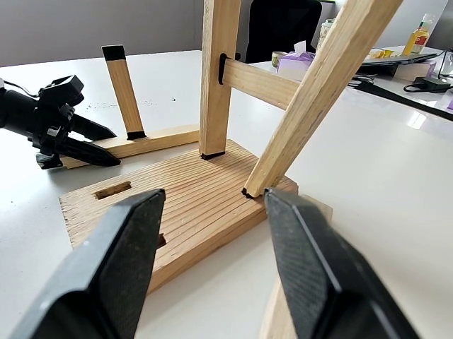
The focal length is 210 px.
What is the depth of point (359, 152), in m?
0.346
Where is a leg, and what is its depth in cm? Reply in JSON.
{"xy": [362, 20], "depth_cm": 12.0}
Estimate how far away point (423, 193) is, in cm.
27.7
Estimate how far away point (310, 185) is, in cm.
28.2
